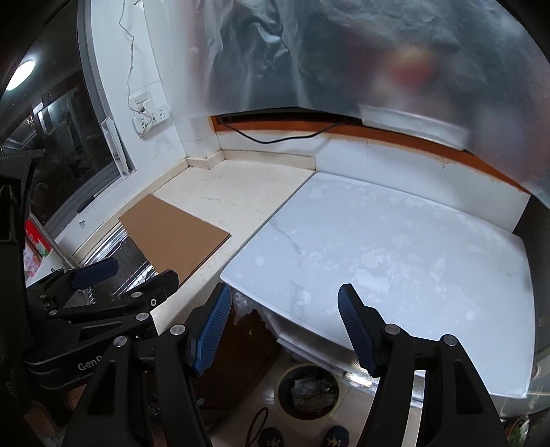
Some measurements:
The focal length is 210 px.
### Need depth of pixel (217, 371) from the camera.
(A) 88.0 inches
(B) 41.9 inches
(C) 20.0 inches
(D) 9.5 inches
C

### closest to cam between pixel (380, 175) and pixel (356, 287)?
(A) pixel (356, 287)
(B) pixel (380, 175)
A

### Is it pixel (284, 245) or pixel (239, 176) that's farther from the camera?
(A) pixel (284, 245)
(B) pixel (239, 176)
B

